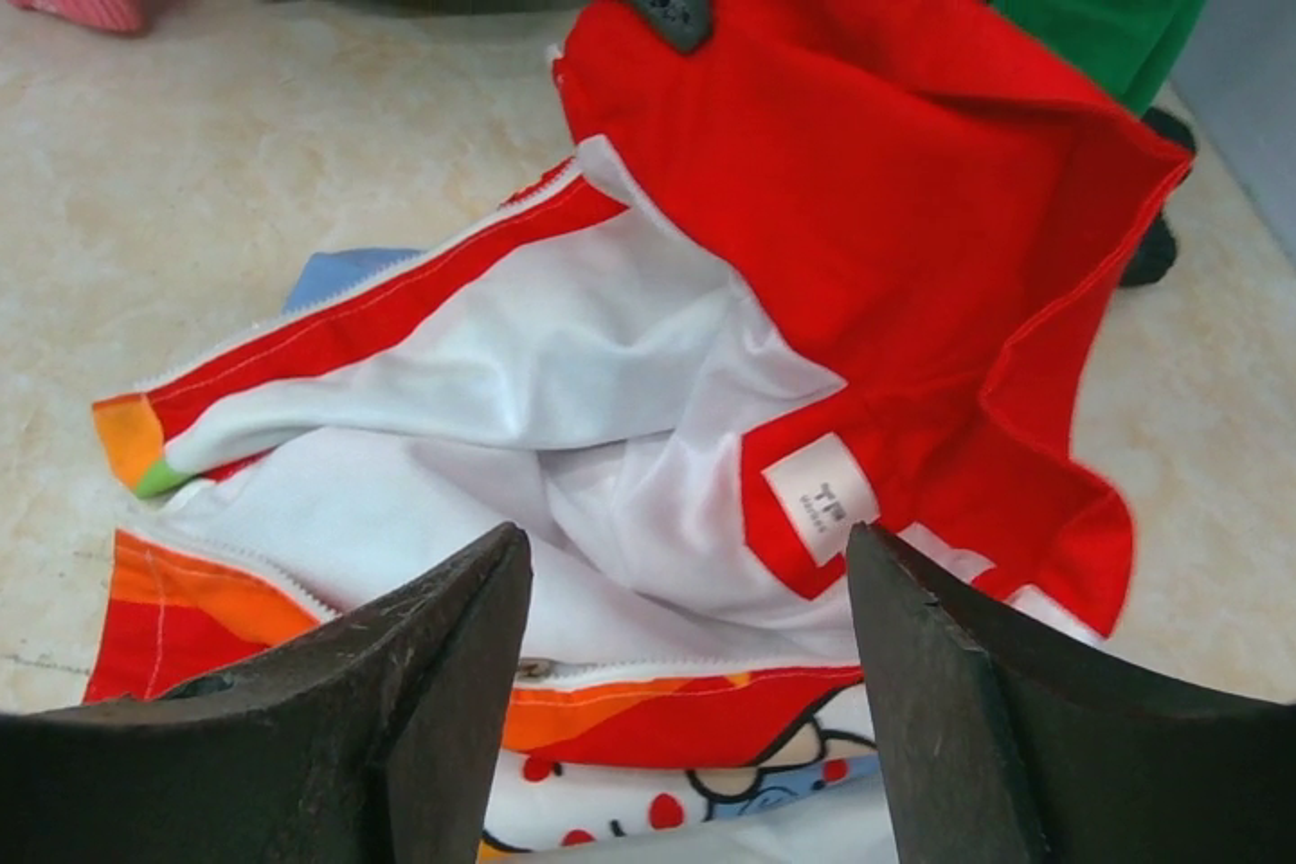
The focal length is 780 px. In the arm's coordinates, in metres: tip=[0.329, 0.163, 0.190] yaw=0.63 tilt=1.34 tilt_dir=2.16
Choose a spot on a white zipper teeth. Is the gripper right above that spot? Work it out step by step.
White zipper teeth: pixel (557, 184)
Spot straight below the gripper: (628, 663)
Offset right in the image: about -0.042 m
Offset up in the image: about 0.212 m
Image right, in the arm's axes = (cos(yaw), sin(yaw)) = (cos(0.63), sin(0.63)) = (0.808, 0.589)
Image up, in the arm's axes = (-sin(yaw), cos(yaw)) = (-0.589, 0.808)
Move = offset right * image right + offset up * image up = -0.042 * (0.808, 0.589) + 0.212 * (-0.589, 0.808) = (-0.159, 0.147) m
Target = tip + move = (0.329, 0.163) + (-0.159, 0.147) = (0.170, 0.310) m
Length of the move = sqrt((-0.159)^2 + 0.147^2) = 0.217 m
Lined up (within 0.02 m)? 0.217 >= 0.02, so no
